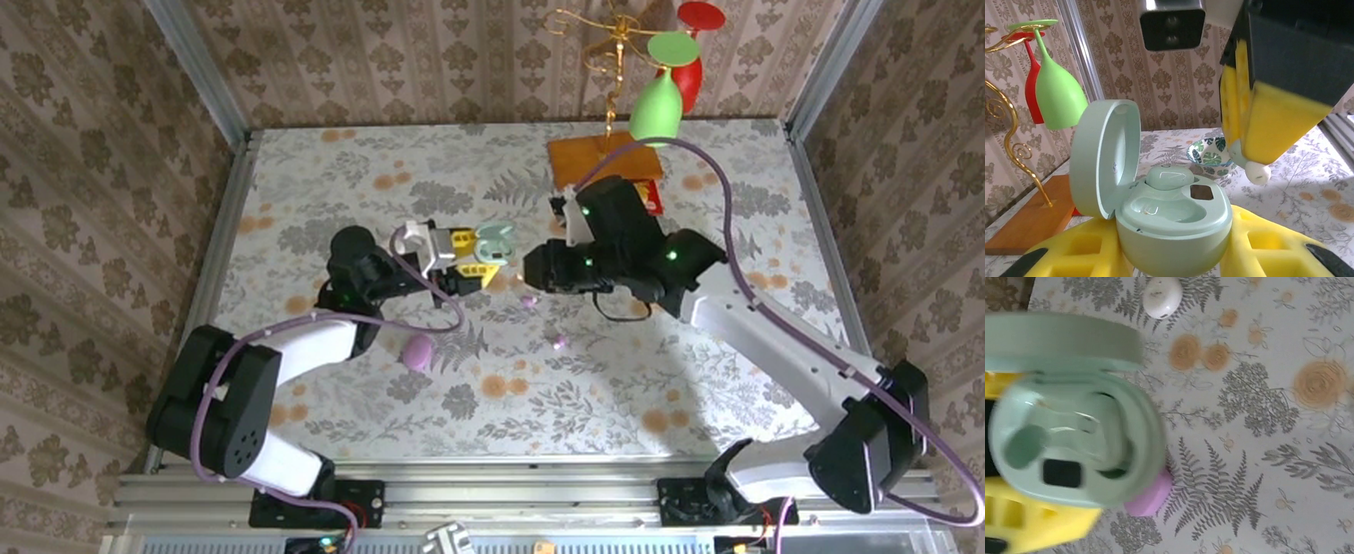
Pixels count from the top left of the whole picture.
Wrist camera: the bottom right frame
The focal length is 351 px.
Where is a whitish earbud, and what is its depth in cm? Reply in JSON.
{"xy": [1162, 295], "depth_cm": 37.8}
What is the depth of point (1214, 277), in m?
0.36
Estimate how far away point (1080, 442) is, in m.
0.10
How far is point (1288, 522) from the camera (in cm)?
29.2
